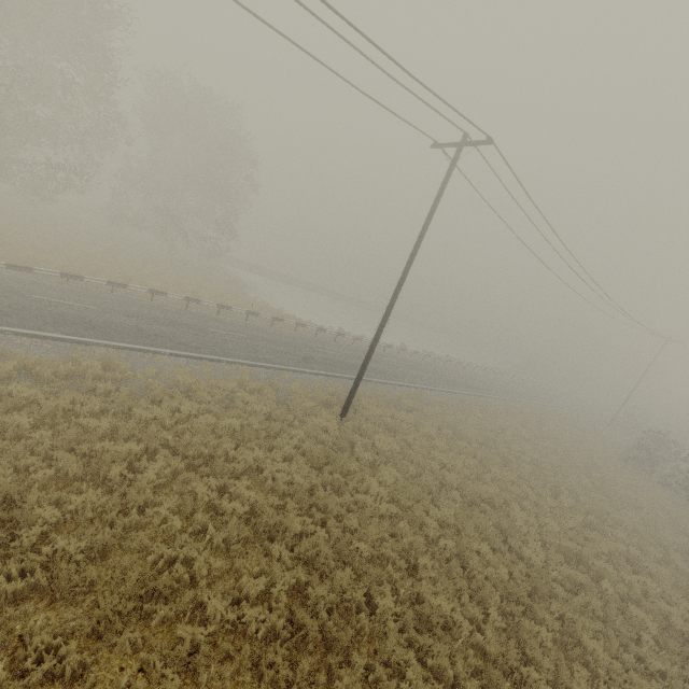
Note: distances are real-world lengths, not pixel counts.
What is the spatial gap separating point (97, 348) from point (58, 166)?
18.1 metres

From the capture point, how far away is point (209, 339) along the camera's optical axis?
1773cm

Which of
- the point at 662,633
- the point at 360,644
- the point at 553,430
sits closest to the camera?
the point at 360,644

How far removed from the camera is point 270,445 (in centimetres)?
1149

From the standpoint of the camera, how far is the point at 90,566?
19.1ft

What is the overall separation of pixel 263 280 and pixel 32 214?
90.1ft

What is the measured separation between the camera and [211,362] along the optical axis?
621 inches

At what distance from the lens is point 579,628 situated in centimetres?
858

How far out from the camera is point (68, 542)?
5816 mm

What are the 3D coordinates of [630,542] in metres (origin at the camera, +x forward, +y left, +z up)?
(14.64, -12.15, -8.40)

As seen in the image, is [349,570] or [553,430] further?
[553,430]

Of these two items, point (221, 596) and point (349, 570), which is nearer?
point (221, 596)

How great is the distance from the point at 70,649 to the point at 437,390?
2476 cm

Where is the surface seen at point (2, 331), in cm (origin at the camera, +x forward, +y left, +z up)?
(1154, 1145, 45)

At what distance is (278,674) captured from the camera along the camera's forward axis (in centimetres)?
542

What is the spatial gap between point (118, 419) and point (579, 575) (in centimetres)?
1420

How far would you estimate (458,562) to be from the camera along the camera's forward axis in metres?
9.53

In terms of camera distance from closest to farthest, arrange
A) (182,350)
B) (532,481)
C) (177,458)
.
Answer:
(177,458)
(182,350)
(532,481)

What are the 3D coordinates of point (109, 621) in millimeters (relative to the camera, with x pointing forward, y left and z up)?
(5098, 3481, -4102)

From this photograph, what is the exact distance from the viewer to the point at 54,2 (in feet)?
62.4

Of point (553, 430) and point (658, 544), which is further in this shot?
point (553, 430)
